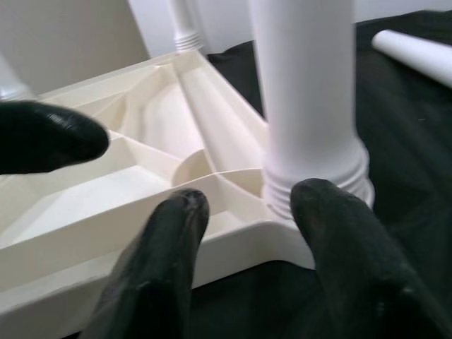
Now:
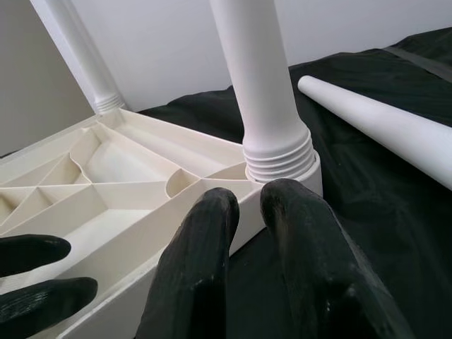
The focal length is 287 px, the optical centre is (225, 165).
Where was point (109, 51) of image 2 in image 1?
out of view
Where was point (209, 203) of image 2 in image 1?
on the gripper
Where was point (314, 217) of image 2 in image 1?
on the gripper
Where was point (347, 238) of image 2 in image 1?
on the gripper
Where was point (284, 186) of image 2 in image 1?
on the gripper
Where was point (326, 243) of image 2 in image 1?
on the gripper
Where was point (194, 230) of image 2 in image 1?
on the gripper
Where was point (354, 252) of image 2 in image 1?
on the gripper
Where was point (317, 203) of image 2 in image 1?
on the gripper
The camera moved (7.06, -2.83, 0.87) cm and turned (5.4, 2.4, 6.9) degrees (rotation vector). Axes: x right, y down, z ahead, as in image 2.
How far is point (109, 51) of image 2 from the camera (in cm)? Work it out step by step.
In image 1: out of view, so can't triangulate
Depth by eye ≈ 54.6 cm
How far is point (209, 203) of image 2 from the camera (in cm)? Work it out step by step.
In image 1: it moves with the camera, so can't triangulate
Depth by eye ≈ 7.9 cm
